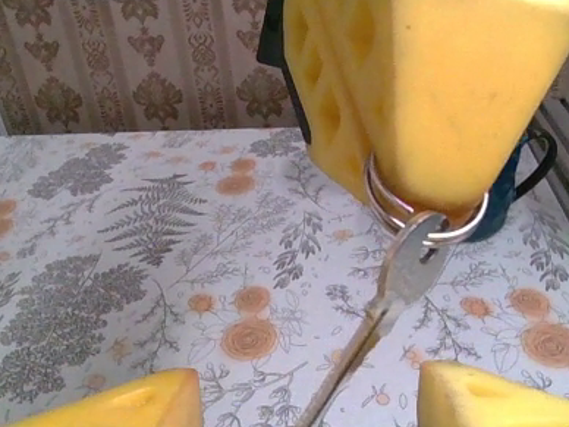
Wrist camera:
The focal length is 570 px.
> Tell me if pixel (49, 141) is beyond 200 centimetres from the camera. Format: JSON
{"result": false}
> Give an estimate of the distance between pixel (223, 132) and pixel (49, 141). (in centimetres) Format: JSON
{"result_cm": 22.4}
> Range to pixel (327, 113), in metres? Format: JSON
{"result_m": 0.110}
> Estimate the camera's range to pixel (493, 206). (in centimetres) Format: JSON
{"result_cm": 45.3}
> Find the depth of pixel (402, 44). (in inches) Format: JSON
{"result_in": 3.2}
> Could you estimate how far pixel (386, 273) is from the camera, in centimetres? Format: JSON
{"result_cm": 8.8}
